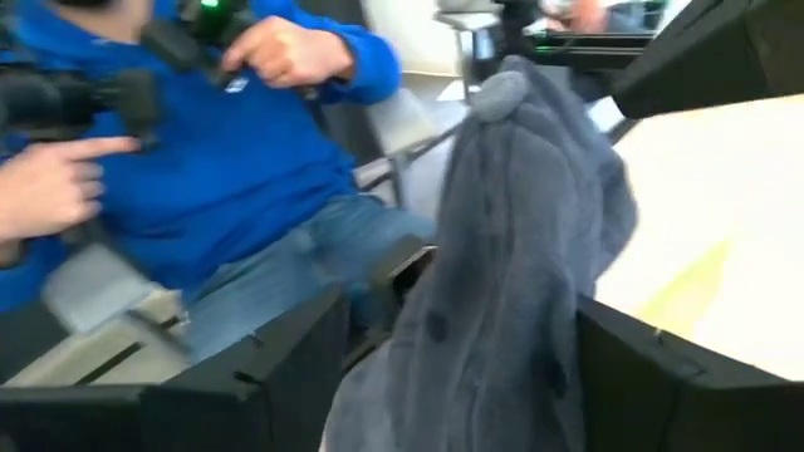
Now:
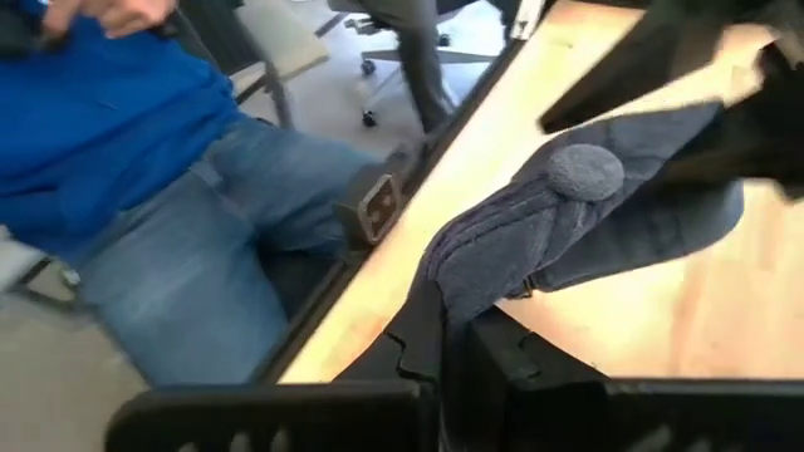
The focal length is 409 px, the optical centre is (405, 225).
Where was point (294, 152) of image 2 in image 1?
[388, 229]
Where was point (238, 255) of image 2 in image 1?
hidden
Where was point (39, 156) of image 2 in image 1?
[173, 208]
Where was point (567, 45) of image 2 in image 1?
[697, 125]
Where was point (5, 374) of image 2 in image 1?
hidden
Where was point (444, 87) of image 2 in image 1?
hidden
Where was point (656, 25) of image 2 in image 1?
moved
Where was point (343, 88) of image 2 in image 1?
hidden
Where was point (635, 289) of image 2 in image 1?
out of view
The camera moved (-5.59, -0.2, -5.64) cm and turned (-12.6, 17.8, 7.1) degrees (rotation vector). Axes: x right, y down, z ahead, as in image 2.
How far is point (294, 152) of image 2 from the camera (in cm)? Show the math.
Match in image 1: (388, 229)
Lens distortion: small
Corrected for the turn = (388, 229) rotated by (12.6, -17.8, -7.1) degrees = (247, 145)
Disparity in x = 247 − 294 = -47 px
Pixels from centre = 247 − 405 = -158 px
Depth = (focal length × move right − pixels from centre × move ahead) ÷ disparity = (409 × (-5.59) − (-158) × (-5.64)) ÷ (-47) = (-2286.31 − 891.12) ÷ (-47) = -3177.43 ÷ (-47) = 67.6 cm
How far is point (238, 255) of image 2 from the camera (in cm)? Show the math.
Match in image 1: hidden, so can't triangulate
Depth by eye ≈ 60.3 cm
